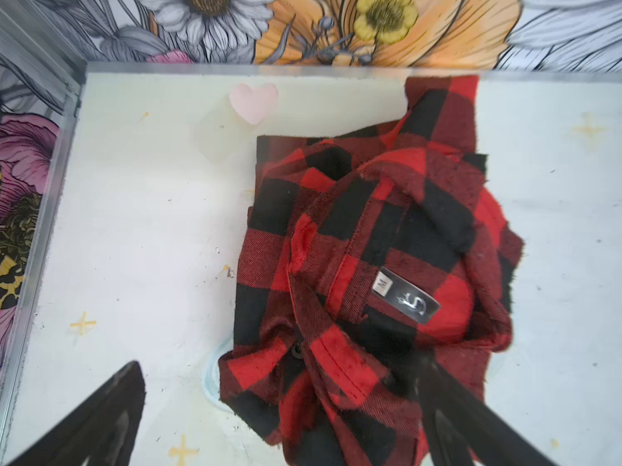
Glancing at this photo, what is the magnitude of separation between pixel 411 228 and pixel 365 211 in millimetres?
30

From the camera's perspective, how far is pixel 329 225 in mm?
173

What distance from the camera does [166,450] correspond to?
0.227 m

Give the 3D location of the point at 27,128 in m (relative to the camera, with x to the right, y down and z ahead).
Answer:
(-0.312, -0.108, 0.273)

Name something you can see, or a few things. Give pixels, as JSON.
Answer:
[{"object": "metal frame rail", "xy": [50, 215]}]

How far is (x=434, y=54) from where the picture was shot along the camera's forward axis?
1.017 feet

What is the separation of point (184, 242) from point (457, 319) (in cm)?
22.6

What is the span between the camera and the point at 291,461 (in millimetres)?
158

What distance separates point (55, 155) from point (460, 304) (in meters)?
0.439

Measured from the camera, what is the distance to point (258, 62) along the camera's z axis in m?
0.317

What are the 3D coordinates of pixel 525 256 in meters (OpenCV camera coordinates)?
(0.191, 0.019, 0.275)

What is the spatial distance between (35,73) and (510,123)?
0.507 m

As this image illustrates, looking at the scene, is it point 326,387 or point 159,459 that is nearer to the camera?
point 326,387

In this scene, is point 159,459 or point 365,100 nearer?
point 159,459

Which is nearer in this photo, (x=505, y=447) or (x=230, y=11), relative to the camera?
(x=505, y=447)

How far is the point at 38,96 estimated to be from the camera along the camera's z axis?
0.927ft

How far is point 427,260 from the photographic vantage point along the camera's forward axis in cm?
17.8

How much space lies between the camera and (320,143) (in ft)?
0.744
